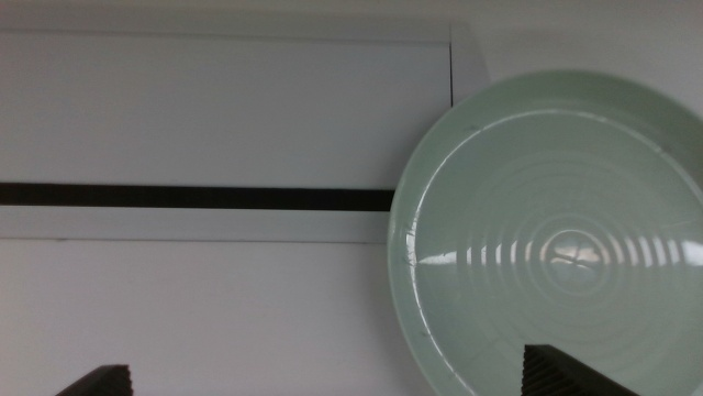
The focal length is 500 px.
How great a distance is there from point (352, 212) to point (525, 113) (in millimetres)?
107

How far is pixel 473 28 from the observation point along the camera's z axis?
28.0 cm

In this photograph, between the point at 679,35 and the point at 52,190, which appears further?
the point at 679,35

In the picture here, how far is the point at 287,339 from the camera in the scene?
23.8 centimetres

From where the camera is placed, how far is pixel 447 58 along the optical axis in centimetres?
27.5

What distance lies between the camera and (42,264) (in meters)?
0.243

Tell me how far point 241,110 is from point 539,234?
0.168m

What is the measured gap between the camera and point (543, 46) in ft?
0.907

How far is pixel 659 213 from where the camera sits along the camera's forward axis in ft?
0.837

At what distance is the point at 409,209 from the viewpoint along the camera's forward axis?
25.3cm

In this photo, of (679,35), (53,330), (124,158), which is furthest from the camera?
(679,35)

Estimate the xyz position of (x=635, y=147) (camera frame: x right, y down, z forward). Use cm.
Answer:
(14.9, -2.7, 26.3)

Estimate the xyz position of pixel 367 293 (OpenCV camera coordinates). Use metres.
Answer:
(0.008, 0.046, 0.244)

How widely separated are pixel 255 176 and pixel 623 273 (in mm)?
191

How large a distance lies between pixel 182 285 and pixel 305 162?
86mm

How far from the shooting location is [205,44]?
275 millimetres

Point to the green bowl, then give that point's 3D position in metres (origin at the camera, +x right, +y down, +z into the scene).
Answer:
(550, 242), at (0.101, 0.022, 0.251)

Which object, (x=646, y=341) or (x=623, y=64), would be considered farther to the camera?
(x=623, y=64)
